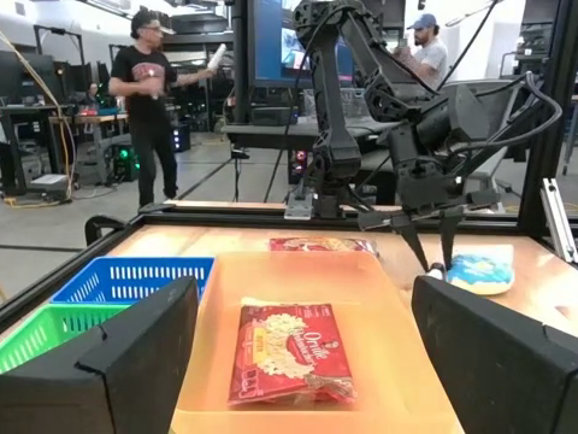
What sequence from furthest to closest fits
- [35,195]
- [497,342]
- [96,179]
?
[96,179] → [35,195] → [497,342]

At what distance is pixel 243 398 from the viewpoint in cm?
30.6

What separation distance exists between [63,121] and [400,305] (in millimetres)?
4300

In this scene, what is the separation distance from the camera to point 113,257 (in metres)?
0.467

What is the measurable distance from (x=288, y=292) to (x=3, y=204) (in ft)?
14.849

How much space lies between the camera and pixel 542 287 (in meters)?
0.536

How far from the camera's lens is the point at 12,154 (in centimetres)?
366.3

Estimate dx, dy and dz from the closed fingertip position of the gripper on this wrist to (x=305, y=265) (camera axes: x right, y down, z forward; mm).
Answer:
(15, 39, 362)

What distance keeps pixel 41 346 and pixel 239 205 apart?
0.559 m

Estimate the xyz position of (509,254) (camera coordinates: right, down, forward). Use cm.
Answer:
(34.6, 6.0, 62.7)

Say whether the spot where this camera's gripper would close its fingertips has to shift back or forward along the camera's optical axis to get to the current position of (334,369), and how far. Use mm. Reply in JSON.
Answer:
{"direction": "forward", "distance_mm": 231}

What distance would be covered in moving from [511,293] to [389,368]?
0.245m

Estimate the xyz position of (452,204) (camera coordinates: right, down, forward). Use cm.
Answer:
(21.6, -1.7, 53.0)

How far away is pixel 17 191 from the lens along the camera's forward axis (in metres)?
3.814

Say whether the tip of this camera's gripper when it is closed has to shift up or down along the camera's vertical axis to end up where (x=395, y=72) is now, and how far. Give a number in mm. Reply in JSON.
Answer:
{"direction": "up", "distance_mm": 231}

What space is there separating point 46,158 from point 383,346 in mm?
4773

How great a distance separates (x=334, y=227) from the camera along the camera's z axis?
747 mm

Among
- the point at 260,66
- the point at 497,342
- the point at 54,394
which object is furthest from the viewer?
the point at 260,66

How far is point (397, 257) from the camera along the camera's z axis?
63.0 cm

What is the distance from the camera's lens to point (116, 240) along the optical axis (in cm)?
66.0

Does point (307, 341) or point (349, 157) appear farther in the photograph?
point (349, 157)

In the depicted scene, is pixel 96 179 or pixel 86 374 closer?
pixel 86 374

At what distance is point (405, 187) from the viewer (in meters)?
0.515

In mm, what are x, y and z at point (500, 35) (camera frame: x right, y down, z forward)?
(1976, -1700, 3750)

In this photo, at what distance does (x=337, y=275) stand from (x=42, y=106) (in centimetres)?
410.7

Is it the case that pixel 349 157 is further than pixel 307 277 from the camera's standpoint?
Yes

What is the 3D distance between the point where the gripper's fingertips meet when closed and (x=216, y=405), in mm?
260
